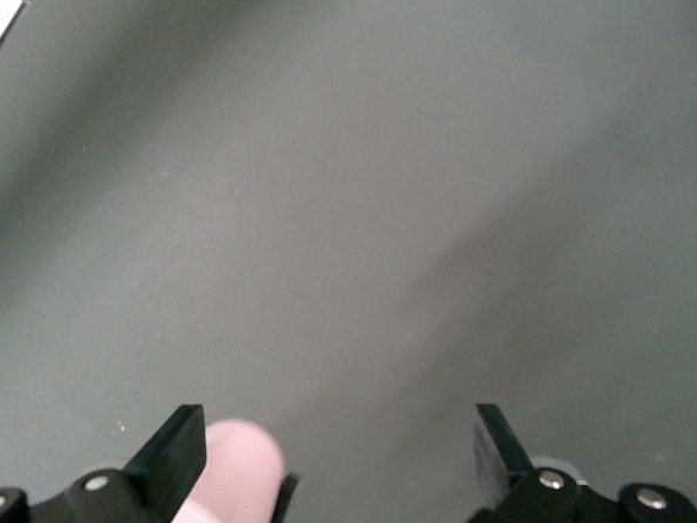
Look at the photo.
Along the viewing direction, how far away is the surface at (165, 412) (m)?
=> 0.686 meters
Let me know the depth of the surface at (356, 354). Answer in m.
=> 0.637 meters
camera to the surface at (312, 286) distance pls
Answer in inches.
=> 24.3 inches
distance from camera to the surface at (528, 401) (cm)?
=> 63.3 centimeters
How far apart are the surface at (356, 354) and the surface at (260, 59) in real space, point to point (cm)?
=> 39.8 centimeters
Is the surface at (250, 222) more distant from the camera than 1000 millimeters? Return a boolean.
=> false
